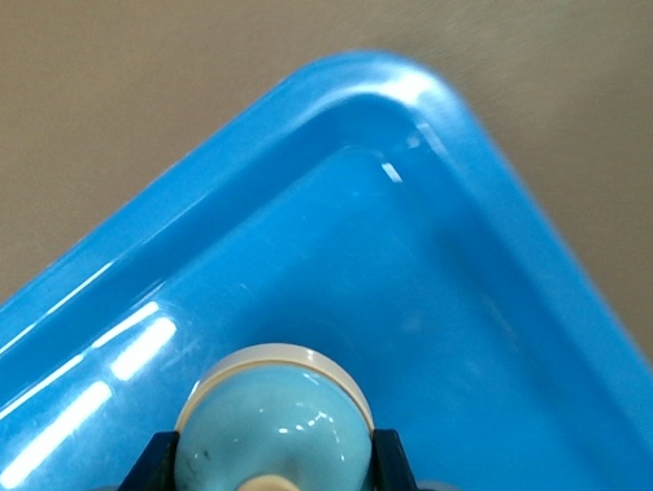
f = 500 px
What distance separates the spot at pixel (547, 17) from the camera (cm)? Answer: From the viewpoint of this photo, the spot at pixel (547, 17) is 18.0 centimeters away.
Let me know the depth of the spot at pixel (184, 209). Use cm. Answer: The spot at pixel (184, 209) has a depth from the camera of 15.1 centimeters.
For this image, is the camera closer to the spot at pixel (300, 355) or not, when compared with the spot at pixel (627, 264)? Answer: yep
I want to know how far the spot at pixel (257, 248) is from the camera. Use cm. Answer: The range from the camera to the spot at pixel (257, 248) is 18.2 centimeters.
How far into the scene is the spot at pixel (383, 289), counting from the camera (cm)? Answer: The camera is separated from the spot at pixel (383, 289) by 18.3 centimeters.
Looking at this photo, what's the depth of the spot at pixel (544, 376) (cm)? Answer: The spot at pixel (544, 376) has a depth from the camera of 18.2 centimeters.
